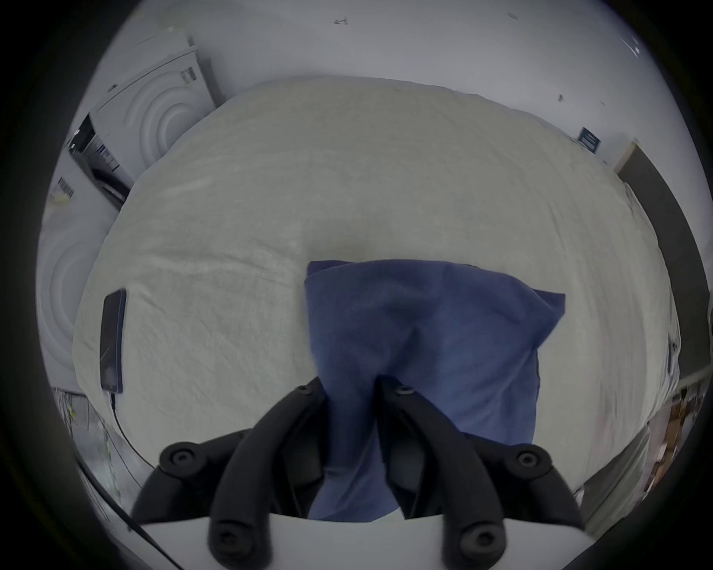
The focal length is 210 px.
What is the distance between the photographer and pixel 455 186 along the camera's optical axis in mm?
257

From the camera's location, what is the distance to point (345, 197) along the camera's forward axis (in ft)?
0.81

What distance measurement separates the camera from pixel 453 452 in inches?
1.83

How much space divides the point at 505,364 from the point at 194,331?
32.0 cm

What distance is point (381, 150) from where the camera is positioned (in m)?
0.28

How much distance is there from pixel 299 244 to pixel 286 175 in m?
0.13

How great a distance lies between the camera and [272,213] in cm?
24.0

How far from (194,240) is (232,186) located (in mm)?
101

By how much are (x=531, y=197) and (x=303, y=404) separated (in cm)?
42.2

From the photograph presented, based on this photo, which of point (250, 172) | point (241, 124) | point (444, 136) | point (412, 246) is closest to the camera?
point (412, 246)

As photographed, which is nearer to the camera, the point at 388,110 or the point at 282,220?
the point at 282,220

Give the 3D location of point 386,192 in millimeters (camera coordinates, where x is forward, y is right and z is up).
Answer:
(249, 37, 118)

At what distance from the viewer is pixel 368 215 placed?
0.774ft

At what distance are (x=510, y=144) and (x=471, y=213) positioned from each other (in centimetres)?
33.1

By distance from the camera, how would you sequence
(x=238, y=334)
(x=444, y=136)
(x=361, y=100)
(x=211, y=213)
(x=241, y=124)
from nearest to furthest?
(x=238, y=334) → (x=211, y=213) → (x=444, y=136) → (x=241, y=124) → (x=361, y=100)

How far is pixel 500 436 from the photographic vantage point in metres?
0.14

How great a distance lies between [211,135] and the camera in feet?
1.15

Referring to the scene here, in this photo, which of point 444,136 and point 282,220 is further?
point 444,136

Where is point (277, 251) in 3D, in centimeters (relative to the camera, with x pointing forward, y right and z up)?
(22.1, -8.8, 3.8)

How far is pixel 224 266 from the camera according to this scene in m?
0.21

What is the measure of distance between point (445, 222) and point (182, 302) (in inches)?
13.17

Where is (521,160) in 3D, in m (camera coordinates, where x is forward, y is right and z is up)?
(0.307, 0.354, 0.271)

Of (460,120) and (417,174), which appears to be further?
(460,120)
